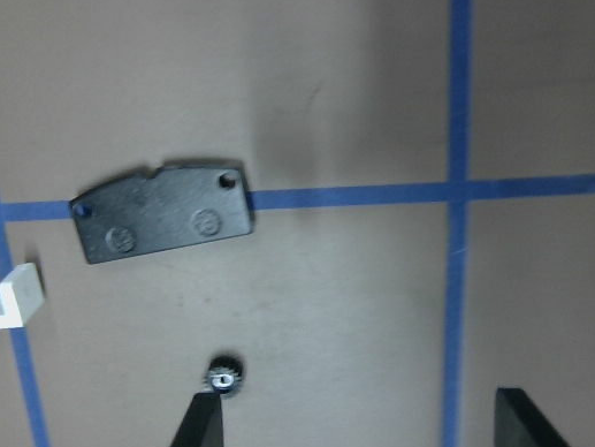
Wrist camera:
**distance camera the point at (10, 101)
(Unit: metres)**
Looks like 0.266 m.

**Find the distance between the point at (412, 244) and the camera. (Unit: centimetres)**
About 27.4 cm.

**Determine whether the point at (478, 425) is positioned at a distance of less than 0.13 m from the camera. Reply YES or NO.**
NO

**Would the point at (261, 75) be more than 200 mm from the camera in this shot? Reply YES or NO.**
YES

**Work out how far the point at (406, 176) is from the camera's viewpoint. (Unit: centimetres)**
Around 26.4 cm.

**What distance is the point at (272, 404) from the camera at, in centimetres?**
The point at (272, 404) sits about 30.6 cm away.

